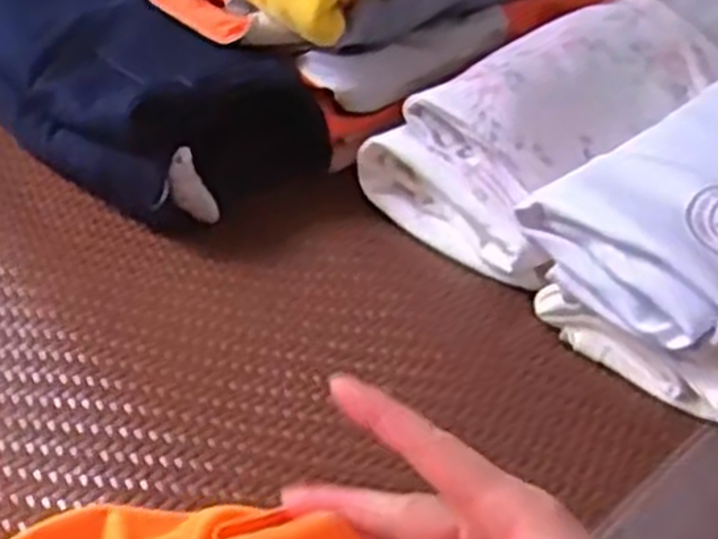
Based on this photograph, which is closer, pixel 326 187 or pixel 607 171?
pixel 607 171

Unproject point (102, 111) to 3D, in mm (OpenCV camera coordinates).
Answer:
(-151, -93, 568)

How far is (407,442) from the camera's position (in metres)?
0.388

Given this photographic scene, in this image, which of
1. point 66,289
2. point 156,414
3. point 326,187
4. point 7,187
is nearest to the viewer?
point 156,414

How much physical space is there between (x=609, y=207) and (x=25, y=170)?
0.350 m

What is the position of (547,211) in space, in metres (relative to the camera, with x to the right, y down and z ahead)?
(0.097, -0.031, 0.549)

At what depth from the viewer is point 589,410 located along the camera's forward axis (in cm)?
54.9

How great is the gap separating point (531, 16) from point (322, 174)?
0.182 m

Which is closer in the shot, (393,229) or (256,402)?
(256,402)

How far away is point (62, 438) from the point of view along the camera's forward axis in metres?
0.462

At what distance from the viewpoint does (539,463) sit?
0.506m

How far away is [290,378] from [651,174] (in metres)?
0.220

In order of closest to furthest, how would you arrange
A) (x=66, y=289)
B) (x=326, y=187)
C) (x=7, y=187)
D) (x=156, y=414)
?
(x=156, y=414) < (x=66, y=289) < (x=7, y=187) < (x=326, y=187)

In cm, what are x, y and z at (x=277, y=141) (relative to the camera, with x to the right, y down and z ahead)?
(-5.3, -8.3, 64.2)

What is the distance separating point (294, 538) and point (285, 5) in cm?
34.9

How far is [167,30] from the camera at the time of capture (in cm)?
65.7

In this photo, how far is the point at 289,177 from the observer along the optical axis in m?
0.664

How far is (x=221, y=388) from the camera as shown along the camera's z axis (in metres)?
0.504

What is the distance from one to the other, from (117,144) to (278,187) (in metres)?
0.134

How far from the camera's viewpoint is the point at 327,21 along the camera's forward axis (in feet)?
1.962

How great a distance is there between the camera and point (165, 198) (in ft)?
1.886

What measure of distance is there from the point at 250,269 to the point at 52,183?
14.3cm
